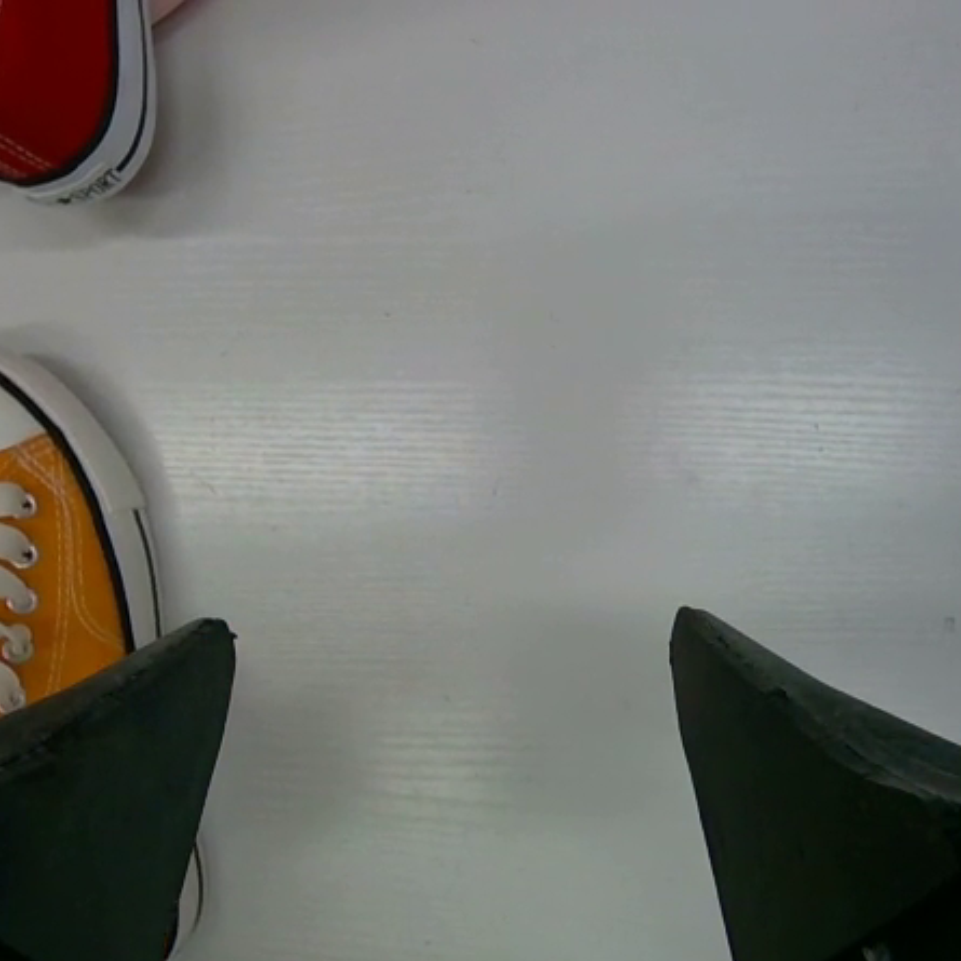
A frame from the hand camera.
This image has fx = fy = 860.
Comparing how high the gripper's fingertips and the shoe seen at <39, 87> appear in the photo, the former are lower.
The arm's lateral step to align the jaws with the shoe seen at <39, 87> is 124 mm to the left.
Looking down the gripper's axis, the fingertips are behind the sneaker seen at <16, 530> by 108 mm.
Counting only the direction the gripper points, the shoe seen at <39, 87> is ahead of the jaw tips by 179 mm.
